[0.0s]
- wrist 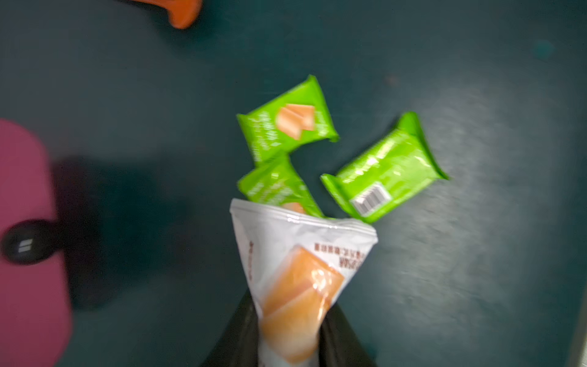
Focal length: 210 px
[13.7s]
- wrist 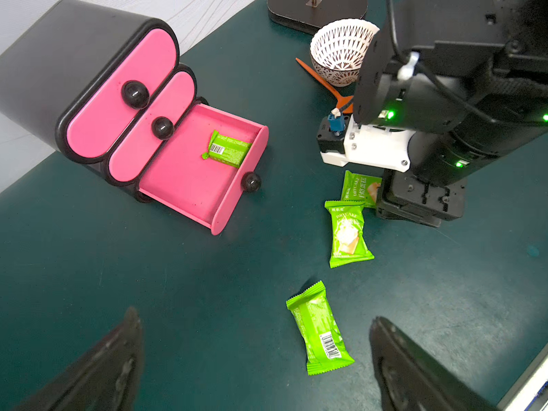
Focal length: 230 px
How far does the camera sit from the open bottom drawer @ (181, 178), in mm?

360

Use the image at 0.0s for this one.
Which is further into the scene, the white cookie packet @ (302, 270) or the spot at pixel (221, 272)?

spot at pixel (221, 272)

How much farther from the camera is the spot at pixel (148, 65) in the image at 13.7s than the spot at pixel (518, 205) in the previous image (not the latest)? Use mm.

129

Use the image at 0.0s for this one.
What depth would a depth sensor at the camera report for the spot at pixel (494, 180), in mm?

143

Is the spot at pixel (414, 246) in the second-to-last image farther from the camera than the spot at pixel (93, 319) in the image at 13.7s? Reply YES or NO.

NO

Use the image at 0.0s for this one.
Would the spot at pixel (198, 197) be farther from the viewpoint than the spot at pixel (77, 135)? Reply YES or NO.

NO

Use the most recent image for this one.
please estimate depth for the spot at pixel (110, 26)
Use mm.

260

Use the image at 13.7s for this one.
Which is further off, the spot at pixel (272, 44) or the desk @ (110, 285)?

spot at pixel (272, 44)

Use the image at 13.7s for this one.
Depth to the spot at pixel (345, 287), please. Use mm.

300

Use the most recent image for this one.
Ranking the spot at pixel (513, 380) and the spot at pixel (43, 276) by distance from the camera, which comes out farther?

spot at pixel (43, 276)

